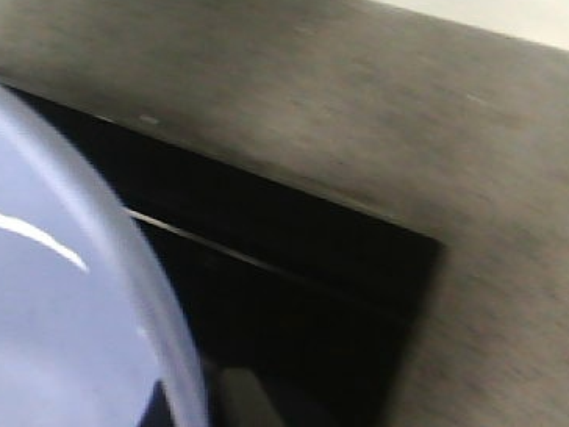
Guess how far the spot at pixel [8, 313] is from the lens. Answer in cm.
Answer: 14.2
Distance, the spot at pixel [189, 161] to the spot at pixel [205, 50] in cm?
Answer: 6.6
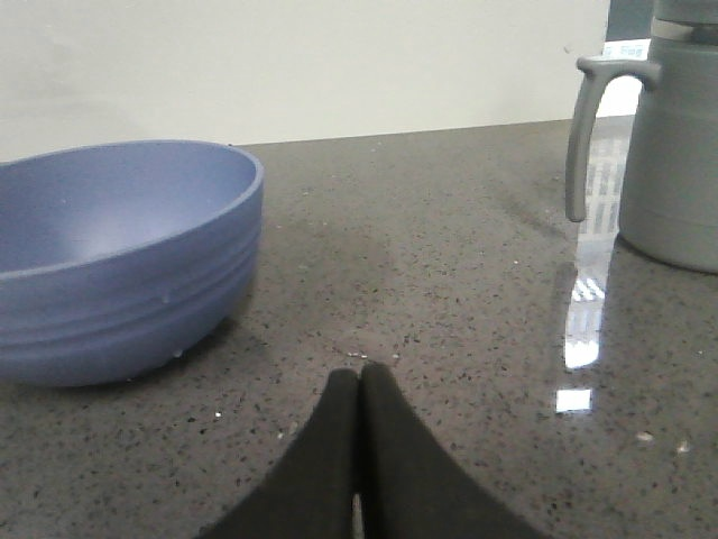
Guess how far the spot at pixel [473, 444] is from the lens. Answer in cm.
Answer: 19.5
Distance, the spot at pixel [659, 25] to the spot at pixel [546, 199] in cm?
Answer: 14.6
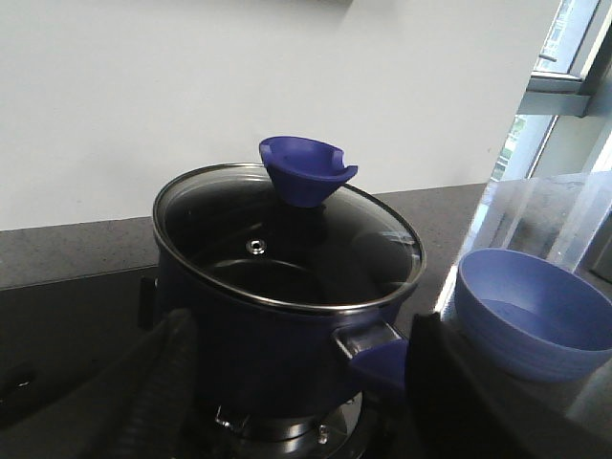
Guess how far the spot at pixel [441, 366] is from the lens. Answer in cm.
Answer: 9.2
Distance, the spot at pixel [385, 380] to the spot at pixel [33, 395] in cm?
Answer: 25.4
